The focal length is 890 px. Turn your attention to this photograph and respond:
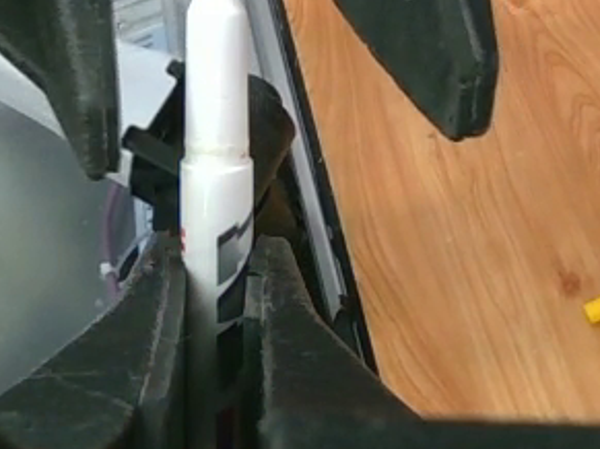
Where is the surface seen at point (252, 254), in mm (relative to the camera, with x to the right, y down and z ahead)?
(-7, 4, 129)

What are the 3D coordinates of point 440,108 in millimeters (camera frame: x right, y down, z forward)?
(20, -17, 129)

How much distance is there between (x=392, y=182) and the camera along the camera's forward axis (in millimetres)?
571

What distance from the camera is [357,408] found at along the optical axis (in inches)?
3.14

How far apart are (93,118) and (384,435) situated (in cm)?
8.7

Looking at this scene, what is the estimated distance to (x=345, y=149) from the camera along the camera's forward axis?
1.966 feet

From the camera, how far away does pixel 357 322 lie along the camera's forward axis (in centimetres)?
53.4

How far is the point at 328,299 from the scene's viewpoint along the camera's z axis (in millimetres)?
530

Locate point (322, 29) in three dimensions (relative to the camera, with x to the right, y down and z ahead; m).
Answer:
(0.017, -0.149, 0.668)

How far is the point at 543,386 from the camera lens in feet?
1.549

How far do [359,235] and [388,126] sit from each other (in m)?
0.086

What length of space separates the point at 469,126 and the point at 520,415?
0.372 m

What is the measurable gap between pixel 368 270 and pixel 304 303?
434 millimetres

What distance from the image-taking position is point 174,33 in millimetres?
690

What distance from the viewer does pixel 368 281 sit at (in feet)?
1.766

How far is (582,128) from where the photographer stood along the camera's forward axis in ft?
1.797
